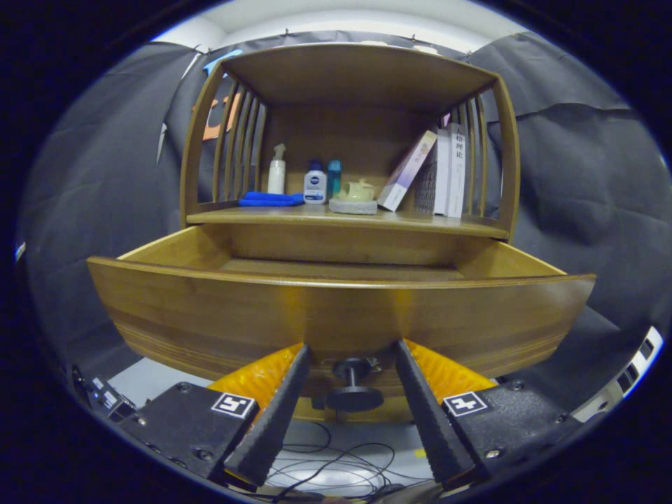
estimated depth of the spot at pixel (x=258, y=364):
0.106 metres.
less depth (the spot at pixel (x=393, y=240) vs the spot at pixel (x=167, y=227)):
The spot at pixel (x=393, y=240).
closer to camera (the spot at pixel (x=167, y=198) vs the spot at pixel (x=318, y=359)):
The spot at pixel (x=318, y=359).
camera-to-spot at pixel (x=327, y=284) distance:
0.127 metres.
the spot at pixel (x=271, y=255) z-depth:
0.458 metres.
